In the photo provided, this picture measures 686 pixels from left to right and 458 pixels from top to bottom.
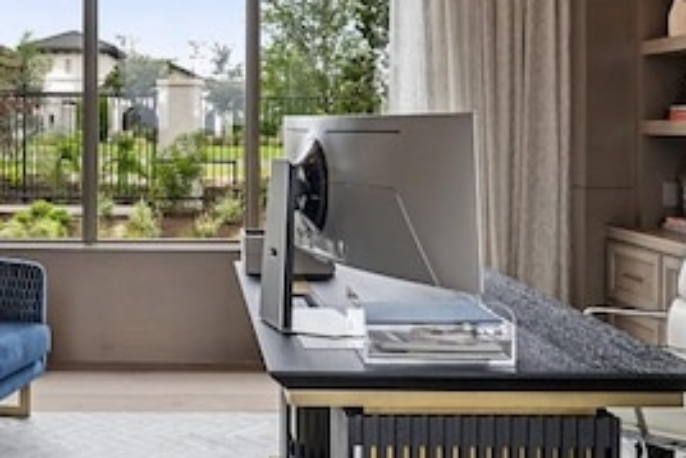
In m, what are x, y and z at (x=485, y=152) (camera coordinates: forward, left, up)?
(5.05, -0.67, 0.38)

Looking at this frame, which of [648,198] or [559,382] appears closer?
[559,382]

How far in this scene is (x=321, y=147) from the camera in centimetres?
255

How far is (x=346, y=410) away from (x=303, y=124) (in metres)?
0.96

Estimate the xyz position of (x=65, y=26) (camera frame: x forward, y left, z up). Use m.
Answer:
(4.96, 1.41, 1.03)

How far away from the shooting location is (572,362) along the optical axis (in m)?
2.16

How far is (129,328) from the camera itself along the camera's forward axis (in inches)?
198

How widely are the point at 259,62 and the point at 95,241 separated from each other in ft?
4.06

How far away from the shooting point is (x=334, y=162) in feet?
8.18

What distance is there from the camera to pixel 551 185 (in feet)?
16.7

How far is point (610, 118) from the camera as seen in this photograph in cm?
507

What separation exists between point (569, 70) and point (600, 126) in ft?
0.99

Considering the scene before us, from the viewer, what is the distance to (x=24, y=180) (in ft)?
16.5

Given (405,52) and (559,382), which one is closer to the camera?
(559,382)

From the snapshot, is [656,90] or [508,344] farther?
[656,90]

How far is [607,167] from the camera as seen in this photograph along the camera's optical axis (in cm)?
508

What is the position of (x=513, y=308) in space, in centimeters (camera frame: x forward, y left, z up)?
(272, -42, -19)

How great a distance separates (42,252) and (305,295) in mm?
2532

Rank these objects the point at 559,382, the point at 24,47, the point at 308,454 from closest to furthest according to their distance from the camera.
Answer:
the point at 559,382
the point at 308,454
the point at 24,47

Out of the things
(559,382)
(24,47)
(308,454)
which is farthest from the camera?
(24,47)

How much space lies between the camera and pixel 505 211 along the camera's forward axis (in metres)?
5.10

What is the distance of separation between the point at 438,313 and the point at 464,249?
1.00ft

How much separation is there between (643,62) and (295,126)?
2701mm
